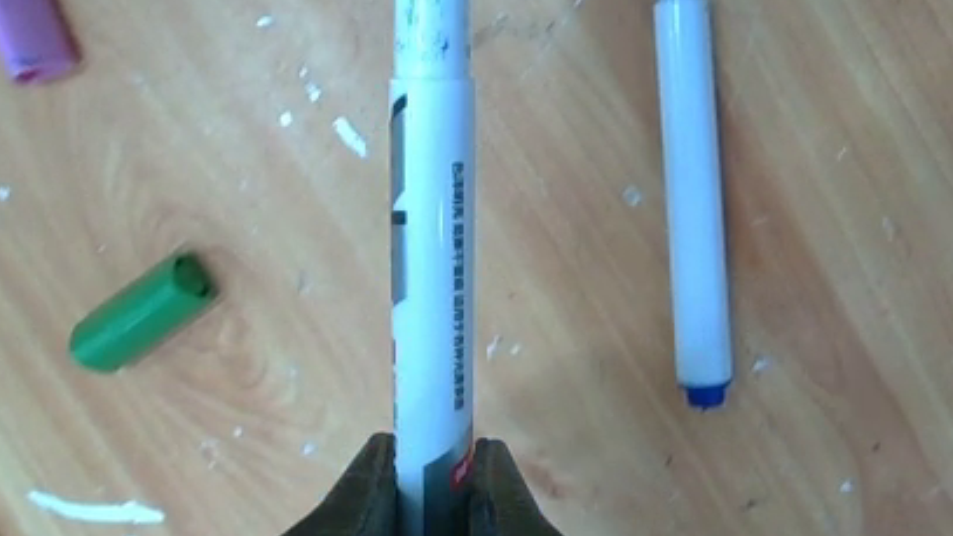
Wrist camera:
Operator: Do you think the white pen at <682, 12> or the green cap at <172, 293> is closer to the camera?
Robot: The white pen.
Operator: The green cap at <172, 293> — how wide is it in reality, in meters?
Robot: 0.012m.
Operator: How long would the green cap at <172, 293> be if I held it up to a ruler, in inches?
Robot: 1.3in.
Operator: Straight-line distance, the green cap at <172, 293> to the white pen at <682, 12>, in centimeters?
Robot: 10.8cm.
